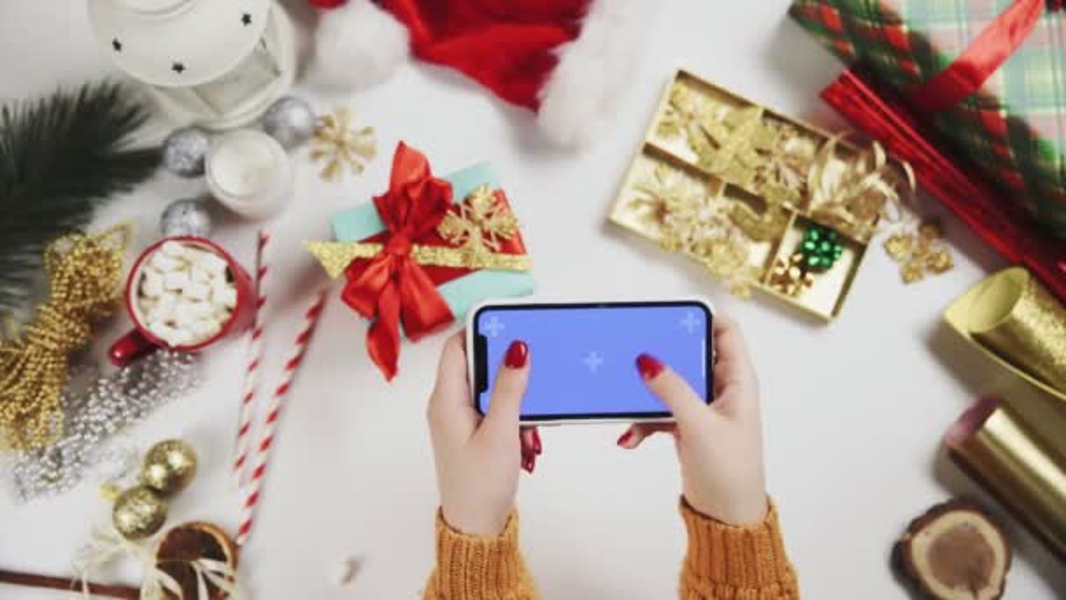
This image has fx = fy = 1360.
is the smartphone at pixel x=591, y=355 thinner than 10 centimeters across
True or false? True
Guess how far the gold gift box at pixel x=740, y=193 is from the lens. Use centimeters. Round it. It's about 102 centimeters away.
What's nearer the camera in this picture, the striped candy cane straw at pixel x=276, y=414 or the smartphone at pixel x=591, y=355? It looks like the smartphone is nearer.
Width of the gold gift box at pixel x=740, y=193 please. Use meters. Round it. 0.13 meters, roughly.
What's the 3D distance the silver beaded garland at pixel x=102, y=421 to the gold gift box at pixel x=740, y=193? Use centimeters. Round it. 50 centimeters
